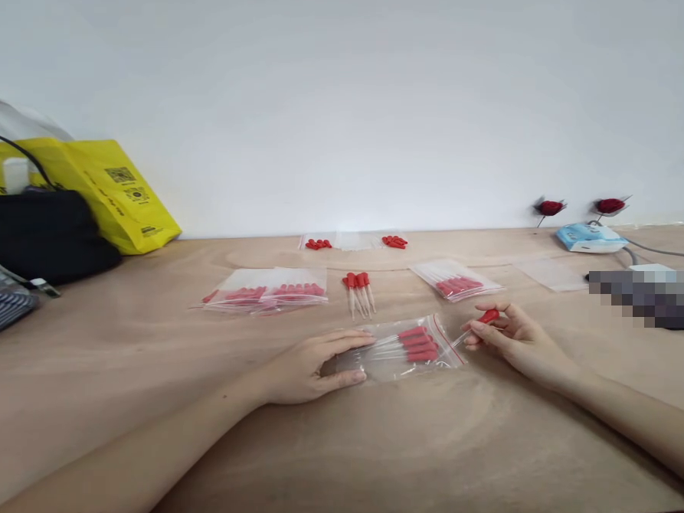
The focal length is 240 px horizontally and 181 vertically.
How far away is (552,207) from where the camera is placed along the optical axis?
0.56 m

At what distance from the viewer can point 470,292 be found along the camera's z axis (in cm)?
35.3

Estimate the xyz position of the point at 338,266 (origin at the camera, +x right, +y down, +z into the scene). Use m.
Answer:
(-0.005, 0.027, 0.504)

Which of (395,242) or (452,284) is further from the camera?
(395,242)

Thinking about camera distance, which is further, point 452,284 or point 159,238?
point 159,238

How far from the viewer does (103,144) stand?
55.6 centimetres

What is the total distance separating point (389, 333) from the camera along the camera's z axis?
32.2 cm

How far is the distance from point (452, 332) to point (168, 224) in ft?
2.44

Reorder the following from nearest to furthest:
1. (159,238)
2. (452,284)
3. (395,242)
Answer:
(452,284)
(395,242)
(159,238)

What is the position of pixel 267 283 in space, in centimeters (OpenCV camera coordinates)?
(-12.6, 6.1, 44.0)

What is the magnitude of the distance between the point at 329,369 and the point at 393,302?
0.16 metres

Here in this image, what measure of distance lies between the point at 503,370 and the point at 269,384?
24.8 centimetres

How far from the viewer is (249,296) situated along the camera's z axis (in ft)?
1.31

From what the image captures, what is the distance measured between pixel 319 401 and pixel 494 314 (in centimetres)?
23.4

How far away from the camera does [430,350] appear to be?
280 millimetres

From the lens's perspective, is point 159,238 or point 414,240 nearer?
point 414,240

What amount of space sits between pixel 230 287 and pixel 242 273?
0.169 feet

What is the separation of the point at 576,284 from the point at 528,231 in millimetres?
296

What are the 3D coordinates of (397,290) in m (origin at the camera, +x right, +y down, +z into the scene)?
(0.096, 0.078, 0.408)

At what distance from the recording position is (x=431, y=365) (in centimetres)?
26.1

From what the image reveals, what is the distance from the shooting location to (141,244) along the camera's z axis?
61.2 cm

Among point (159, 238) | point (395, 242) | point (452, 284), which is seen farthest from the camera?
point (159, 238)

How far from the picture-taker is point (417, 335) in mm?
303
